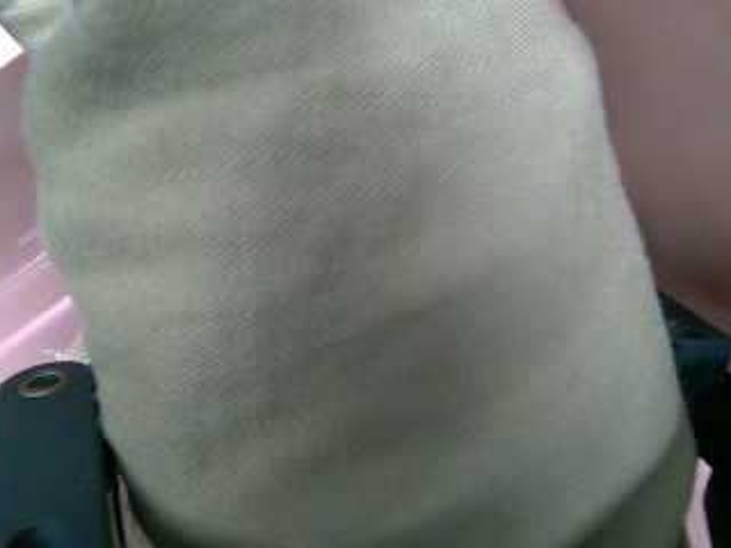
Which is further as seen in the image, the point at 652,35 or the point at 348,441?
the point at 652,35

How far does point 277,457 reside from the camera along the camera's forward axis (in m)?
0.057

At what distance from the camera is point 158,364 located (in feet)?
0.182

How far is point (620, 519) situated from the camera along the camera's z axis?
0.214 ft

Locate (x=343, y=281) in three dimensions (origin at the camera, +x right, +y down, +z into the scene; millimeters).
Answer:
(-2, 1, 54)

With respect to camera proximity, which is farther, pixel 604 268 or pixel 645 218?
pixel 645 218

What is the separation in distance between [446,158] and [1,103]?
0.132 metres

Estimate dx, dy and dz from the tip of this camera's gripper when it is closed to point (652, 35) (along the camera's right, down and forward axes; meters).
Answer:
(0.061, -0.065, 0.005)

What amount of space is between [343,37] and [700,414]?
0.078 m

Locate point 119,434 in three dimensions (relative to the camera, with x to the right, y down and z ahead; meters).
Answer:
(-0.031, 0.020, 0.062)

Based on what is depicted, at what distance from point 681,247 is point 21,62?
0.560ft

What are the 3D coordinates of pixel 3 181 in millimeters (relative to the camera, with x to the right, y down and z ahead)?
(-94, -24, 127)

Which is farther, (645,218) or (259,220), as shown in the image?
(645,218)

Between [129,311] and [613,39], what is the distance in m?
0.125

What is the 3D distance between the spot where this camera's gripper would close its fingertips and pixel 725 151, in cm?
8.6

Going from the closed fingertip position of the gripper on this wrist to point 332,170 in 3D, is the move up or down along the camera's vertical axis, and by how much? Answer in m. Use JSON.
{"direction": "up", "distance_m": 0.018}

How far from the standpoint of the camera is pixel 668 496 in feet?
0.223

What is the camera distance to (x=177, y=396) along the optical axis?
0.183 feet

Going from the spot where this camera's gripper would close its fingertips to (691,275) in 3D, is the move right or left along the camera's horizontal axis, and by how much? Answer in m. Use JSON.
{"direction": "right", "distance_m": 0.065}

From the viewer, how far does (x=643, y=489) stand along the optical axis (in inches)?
2.60

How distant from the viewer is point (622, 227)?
0.065 meters

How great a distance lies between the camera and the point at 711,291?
0.110 metres

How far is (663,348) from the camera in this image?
69 mm
